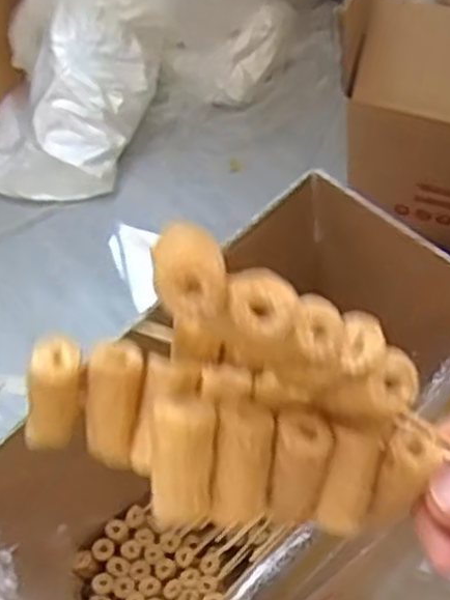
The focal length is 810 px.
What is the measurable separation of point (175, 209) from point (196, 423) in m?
0.773

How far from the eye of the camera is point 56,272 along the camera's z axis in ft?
3.189

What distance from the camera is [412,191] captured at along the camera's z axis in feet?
2.792

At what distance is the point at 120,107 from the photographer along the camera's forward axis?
1.029 metres

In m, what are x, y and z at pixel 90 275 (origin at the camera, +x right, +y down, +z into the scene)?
(-0.152, -0.026, 0.968)

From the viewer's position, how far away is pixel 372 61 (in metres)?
0.773

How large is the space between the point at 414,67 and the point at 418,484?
1.893ft

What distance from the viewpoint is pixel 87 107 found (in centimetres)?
102.0

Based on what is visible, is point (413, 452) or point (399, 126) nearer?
point (413, 452)

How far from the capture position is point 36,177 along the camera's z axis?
1.035 metres

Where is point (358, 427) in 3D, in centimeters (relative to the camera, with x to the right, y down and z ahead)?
(4.5, 4.3, 26.6)

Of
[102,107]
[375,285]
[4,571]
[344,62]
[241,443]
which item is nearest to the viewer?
[241,443]

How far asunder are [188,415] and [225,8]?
0.895m

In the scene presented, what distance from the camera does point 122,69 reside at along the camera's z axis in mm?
1025

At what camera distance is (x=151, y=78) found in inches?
41.36

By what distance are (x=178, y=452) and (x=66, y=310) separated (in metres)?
0.739

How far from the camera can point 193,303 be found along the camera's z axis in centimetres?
22.8

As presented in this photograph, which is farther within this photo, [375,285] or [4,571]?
[375,285]

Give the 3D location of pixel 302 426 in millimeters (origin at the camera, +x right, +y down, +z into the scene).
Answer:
(26, 42, 262)

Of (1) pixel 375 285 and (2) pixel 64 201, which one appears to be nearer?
(1) pixel 375 285

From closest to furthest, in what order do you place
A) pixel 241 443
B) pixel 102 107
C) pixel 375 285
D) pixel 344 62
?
pixel 241 443, pixel 375 285, pixel 344 62, pixel 102 107

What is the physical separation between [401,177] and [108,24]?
0.402m

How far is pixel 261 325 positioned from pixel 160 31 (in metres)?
0.880
